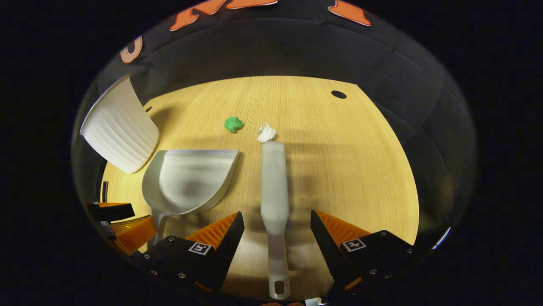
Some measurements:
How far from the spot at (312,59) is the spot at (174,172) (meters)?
0.611 m
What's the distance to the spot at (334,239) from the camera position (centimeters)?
7.8 cm
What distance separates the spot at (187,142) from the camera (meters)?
0.274 m
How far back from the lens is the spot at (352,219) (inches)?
7.2 in
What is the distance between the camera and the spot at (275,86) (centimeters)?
39.9 cm
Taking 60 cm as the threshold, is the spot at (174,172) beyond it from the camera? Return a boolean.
false
